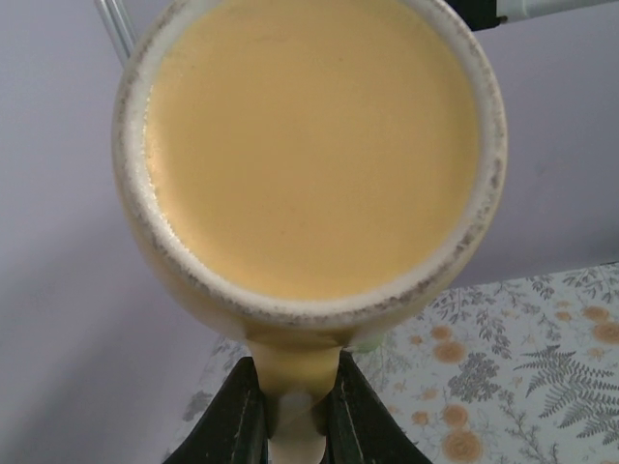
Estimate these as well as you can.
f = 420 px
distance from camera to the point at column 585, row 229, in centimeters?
70.9 cm
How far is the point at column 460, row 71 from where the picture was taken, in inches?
2.5 in
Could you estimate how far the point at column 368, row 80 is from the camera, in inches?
2.5 in
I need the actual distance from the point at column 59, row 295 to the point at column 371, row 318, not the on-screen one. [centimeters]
48.8 cm
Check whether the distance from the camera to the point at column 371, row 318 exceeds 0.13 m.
No
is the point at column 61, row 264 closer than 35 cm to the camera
No
